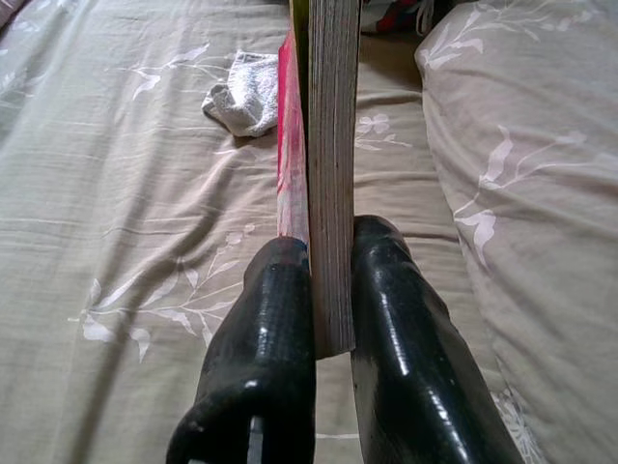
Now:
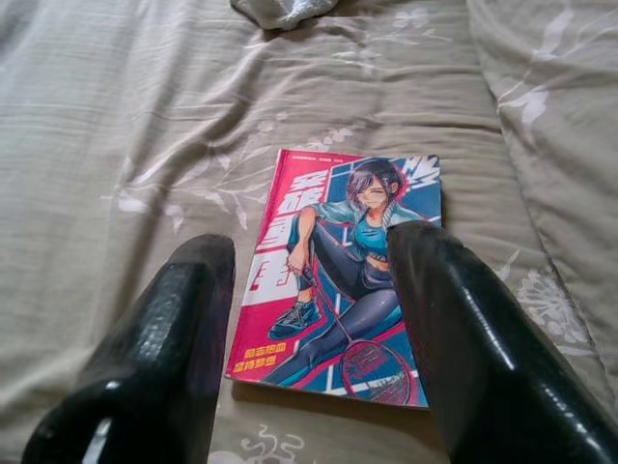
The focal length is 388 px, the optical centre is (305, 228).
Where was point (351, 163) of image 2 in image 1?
hidden
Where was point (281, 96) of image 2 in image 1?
[249, 206]
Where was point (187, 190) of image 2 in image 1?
[154, 312]
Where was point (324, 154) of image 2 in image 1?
hidden
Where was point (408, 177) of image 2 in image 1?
hidden
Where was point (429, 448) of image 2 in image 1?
out of view
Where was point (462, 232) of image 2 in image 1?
hidden
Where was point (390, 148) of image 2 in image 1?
hidden
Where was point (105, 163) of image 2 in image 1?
[74, 283]
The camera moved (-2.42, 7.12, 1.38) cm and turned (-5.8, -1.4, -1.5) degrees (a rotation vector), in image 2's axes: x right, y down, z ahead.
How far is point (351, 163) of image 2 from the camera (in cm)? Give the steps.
Same point in image 1: hidden, so can't triangulate
Depth by eye ≈ 34.6 cm
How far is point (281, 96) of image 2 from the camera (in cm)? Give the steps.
Same point in image 1: (249, 206)
Lens distortion: small
Without the rotation = (249, 206) rotated by (5.8, 1.4, 1.5) degrees = (259, 165)
Parallax in y = 165 - 96 = 69 px
Pixels from centre = 165 - 228 = -63 px
Depth = (focal length · move down - pixels from centre · move ahead) / parallax = (388 · 7.12 - (-63) · 1.38) / 69 = (2762.56 - (-86.94)) / 69 = 2849.5 / 69 = 41.3 cm
